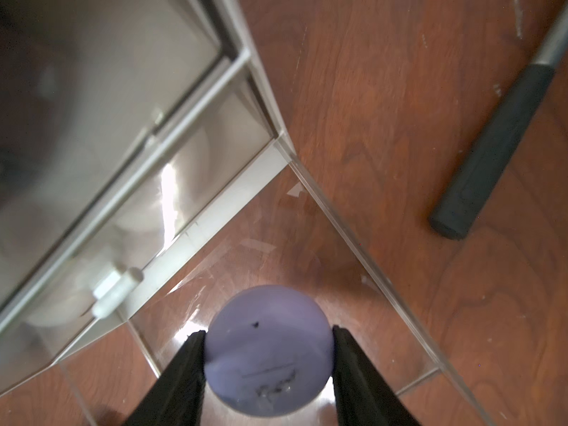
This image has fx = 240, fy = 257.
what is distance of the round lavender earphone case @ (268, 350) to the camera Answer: 77 mm.
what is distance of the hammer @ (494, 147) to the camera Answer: 121 mm.
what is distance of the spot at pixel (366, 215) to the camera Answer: 138 mm.
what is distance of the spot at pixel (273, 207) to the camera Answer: 142 mm.
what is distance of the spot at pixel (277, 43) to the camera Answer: 144 mm.
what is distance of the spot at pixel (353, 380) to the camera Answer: 69 mm.
